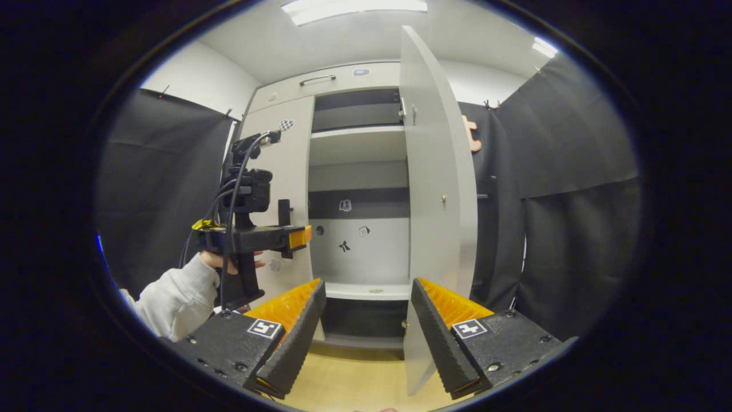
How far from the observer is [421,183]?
0.842 ft

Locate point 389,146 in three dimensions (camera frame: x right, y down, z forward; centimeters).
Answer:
(6.2, -19.9, 47.3)

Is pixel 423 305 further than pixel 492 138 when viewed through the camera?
No

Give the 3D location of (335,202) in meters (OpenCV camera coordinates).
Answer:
(-0.121, -0.032, 0.687)

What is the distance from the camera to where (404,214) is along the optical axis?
0.638 metres

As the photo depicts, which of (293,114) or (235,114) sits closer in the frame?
(293,114)

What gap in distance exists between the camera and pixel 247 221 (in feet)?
0.724

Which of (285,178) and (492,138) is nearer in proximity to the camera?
(285,178)

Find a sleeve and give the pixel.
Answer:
[174, 300]

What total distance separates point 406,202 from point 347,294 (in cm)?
39.5

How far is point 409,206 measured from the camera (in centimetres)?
63.1

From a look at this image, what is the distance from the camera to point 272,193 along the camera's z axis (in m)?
0.401

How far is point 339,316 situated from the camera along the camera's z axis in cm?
56.2

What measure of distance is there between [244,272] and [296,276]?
0.218 m

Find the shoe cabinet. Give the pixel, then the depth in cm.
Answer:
(343, 80), 39.4 cm

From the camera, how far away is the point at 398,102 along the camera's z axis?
45.5 cm

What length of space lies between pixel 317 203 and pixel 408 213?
0.349 m

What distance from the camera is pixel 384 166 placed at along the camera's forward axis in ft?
2.088

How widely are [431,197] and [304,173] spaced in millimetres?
299
